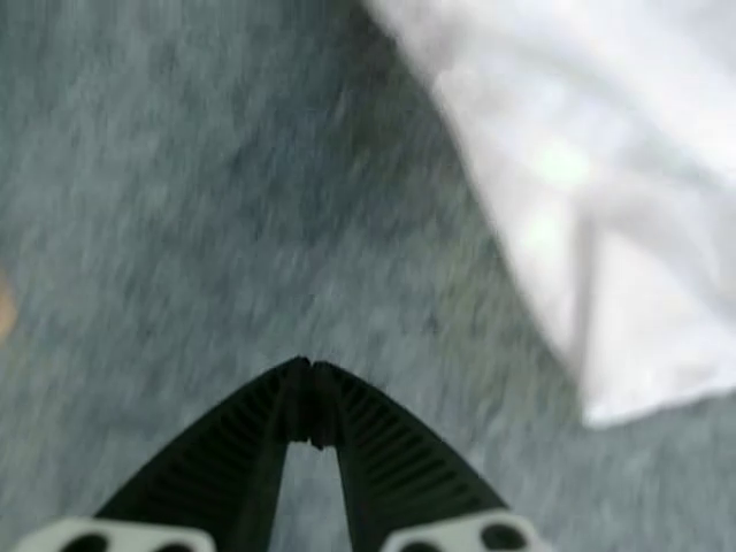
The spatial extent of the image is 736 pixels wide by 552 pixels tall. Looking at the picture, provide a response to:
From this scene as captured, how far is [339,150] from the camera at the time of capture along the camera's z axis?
0.567 feet

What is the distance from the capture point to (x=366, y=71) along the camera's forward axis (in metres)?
0.17

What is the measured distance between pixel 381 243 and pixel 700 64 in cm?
12.2

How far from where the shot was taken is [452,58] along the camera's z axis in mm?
166

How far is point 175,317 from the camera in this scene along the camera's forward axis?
6.64 inches

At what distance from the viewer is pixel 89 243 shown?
0.17 m

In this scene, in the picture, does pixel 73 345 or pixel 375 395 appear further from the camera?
pixel 73 345

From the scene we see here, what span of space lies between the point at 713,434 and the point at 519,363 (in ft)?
0.25

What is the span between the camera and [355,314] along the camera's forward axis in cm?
17.3

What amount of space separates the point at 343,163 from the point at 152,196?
0.205ft

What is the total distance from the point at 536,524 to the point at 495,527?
0.12 meters

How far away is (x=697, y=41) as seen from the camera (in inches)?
6.83

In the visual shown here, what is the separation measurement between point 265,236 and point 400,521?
0.11 meters

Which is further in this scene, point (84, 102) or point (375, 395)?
point (84, 102)

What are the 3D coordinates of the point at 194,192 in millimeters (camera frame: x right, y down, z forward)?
(-54, -26, 170)

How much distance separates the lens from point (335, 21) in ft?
0.57

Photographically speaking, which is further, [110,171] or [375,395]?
[110,171]

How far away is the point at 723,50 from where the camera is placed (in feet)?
0.57

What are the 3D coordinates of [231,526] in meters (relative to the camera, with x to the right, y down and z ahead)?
(-0.020, 0.038, 0.079)

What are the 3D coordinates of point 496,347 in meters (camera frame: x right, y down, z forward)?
(0.046, 0.026, 0.179)

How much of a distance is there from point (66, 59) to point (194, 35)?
0.04 meters
